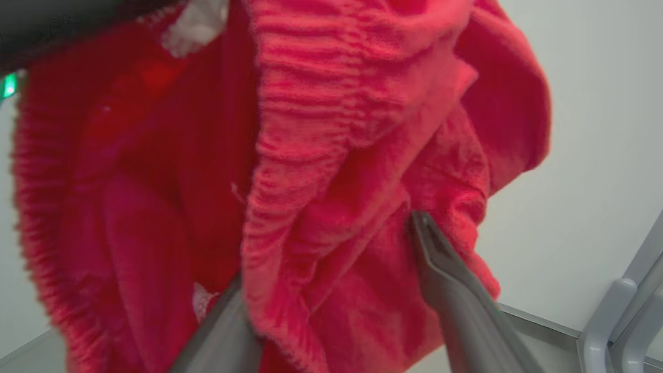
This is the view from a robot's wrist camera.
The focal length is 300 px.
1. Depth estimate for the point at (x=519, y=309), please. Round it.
63cm
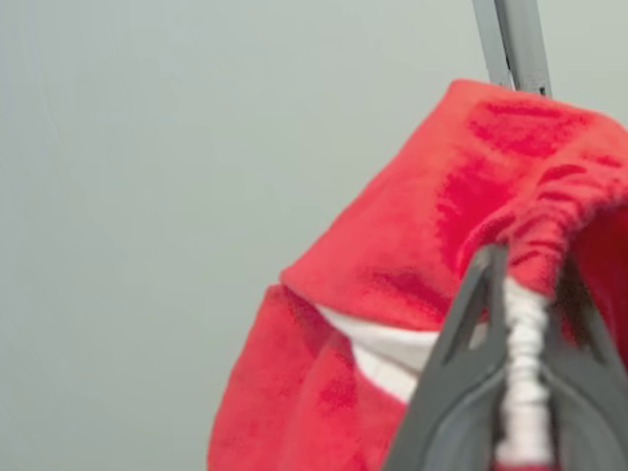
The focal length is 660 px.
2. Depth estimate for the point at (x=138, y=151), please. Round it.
59cm
